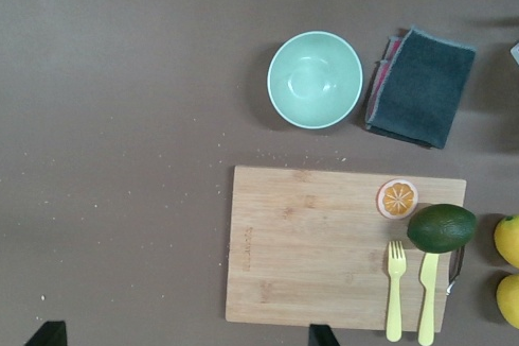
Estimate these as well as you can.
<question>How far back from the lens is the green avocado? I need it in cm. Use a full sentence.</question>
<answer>The distance from the camera to the green avocado is 52.7 cm.</answer>
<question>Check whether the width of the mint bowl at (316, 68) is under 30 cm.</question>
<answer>Yep.</answer>
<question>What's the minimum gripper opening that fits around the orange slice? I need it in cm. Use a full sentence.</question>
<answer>Width-wise, the orange slice comes in at 5.7 cm.</answer>
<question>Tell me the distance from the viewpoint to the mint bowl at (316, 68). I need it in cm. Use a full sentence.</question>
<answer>Along the camera's viewing axis, the mint bowl at (316, 68) is 54.7 cm out.</answer>
